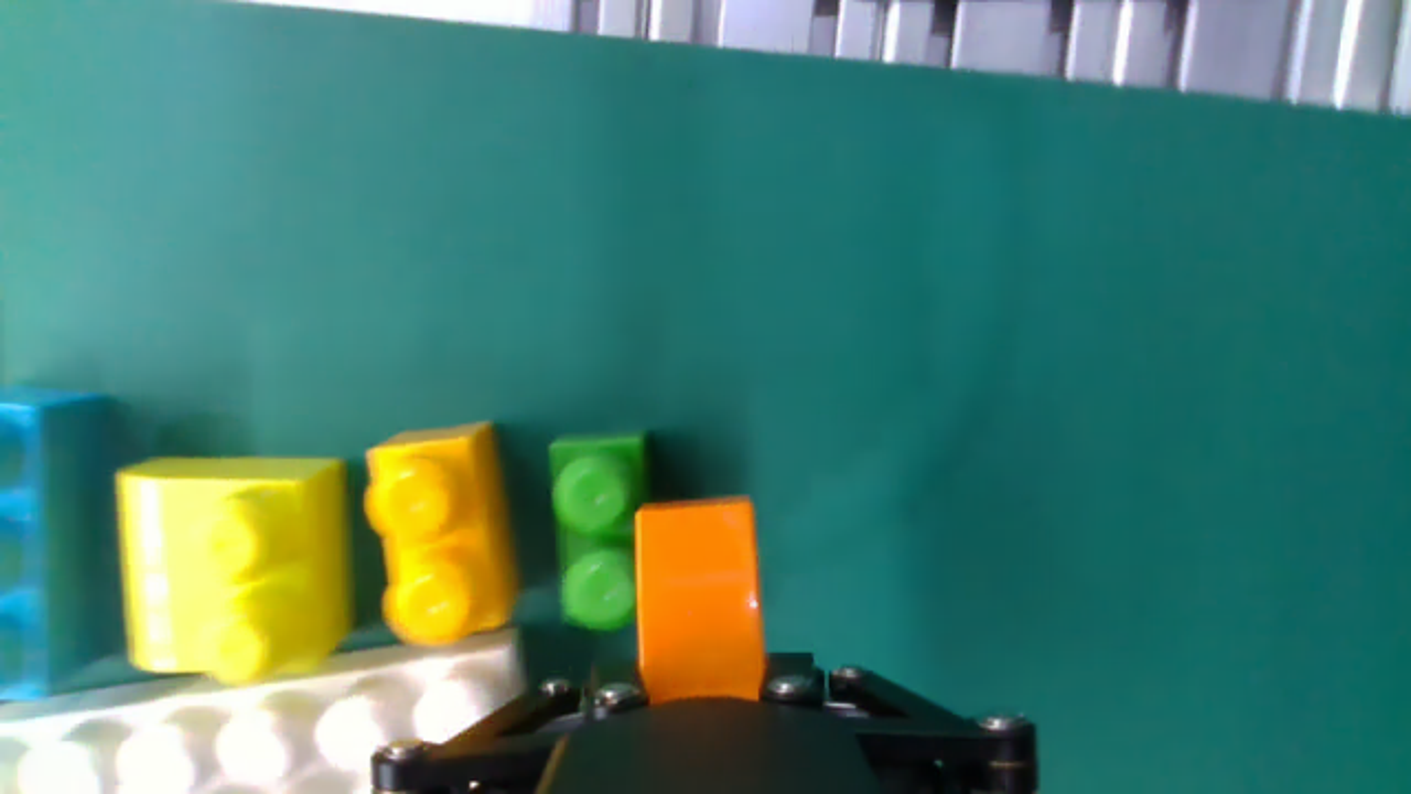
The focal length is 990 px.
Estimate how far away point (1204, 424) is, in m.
0.361
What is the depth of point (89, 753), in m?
0.322
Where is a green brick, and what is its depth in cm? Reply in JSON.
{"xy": [596, 462], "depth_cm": 31.8}
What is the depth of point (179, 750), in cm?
32.3
